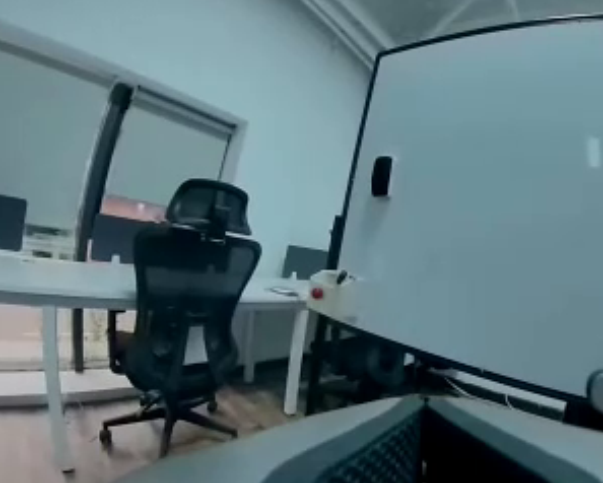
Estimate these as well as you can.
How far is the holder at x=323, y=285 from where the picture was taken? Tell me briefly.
The holder at x=323, y=285 lies at roughly 2.7ft from the camera.
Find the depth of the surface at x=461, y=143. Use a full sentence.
From where the picture was taken, the surface at x=461, y=143 is about 2.2ft away.
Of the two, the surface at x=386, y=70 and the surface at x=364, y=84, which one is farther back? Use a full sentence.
Of the surface at x=386, y=70 and the surface at x=364, y=84, the one sitting further away is the surface at x=364, y=84.
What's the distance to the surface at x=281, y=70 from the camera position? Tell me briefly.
The surface at x=281, y=70 sits 7.4ft from the camera.
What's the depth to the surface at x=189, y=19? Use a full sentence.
The distance from the camera to the surface at x=189, y=19 comes out to 5.9ft.
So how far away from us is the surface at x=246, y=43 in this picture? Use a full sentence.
Along the camera's viewing axis, the surface at x=246, y=43 is 6.8ft out.
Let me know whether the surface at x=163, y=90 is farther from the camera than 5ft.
Yes.
